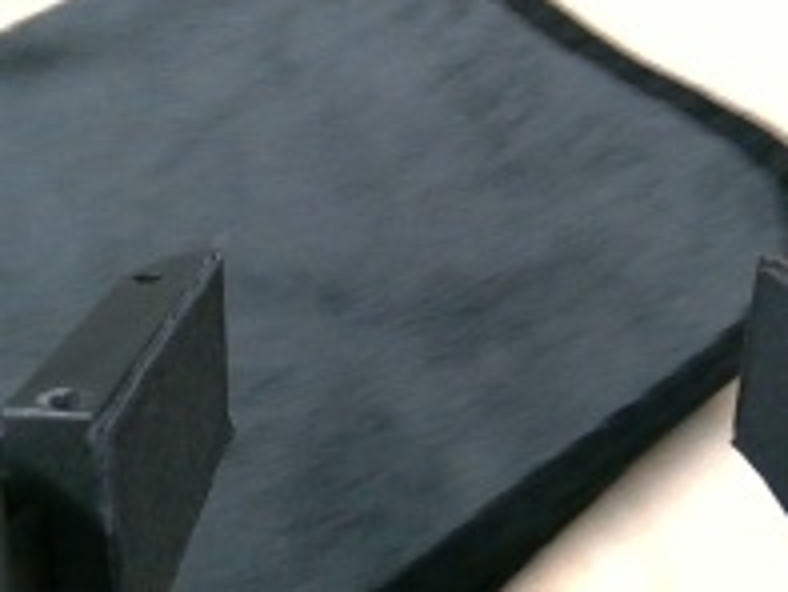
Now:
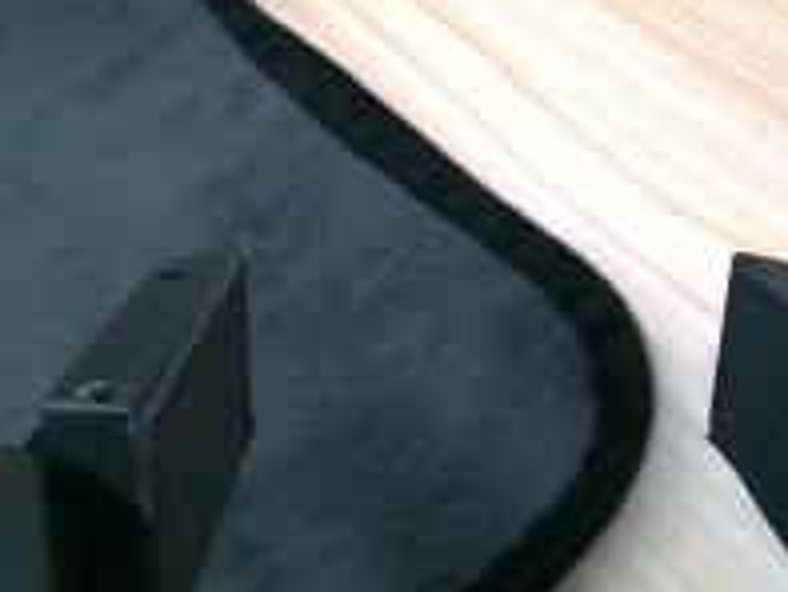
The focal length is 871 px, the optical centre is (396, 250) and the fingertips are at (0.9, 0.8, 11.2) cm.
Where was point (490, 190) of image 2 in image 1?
[678, 78]
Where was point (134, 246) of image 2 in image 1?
[383, 115]
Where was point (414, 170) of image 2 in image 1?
[615, 61]
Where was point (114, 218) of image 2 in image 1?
[362, 92]
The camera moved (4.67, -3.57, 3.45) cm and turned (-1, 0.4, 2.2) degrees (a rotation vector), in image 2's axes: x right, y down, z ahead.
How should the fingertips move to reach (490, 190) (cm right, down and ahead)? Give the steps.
In image 1: (678, 78)
Lens distortion: small
Without the rotation = (678, 78) rotated by (1, -0.4, -2.2) degrees = (665, 52)
Disparity in x = 665 - 490 = 175 px
Pixels from centre = 665 - 396 = 269 px
Depth = (focal length × move right - pixels from centre × move ahead) / disparity = (871 × 4.67 - 269 × 3.45) / 175 = (4067.57 - 928.05) / 175 = 3139.52 / 175 = 17.9 cm
Right of the camera = (x - centre x) × depth / focal length = (490 - 396) × 17.9 / 871 = 1.9 cm
Down from the camera = (y - centre y) × depth / focal length = (190 - 250) × 17.9 / 871 = -1.2 cm
From the fingertips = (right, down, depth) - fingertips = (1.9, -1.2, 17.9) - (0.9, 0.8, 11.2) = (1.0, -2.0, 6.7) cm
Between the fingers? no
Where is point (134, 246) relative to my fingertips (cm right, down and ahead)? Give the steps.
In image 1: (383, 115)
Lens distortion: small
Without the rotation = (383, 115) rotated by (1, -0.4, -2.2) degrees = (371, 100)
Disparity in x = 371 - 134 = 237 px
Pixels from centre = 371 - 396 = -25 px
Depth = (focal length × move right - pixels from centre × move ahead) / disparity = (871 × 4.67 - (-25) × 3.45) / 237 = (4067.57 - (-86.25)) / 237 = 4153.82 / 237 = 17.5 cm
Right of the camera = (x - centre x) × depth / focal length = (134 - 396) × 17.5 / 871 = -5.3 cm
Down from the camera = (y - centre y) × depth / focal length = (246 - 250) × 17.5 / 871 = -0.1 cm
From the fingertips = (right, down, depth) - fingertips = (-5.3, -0.1, 17.5) - (0.9, 0.8, 11.2) = (-6.2, -0.9, 6.3) cm
Between the fingers? no
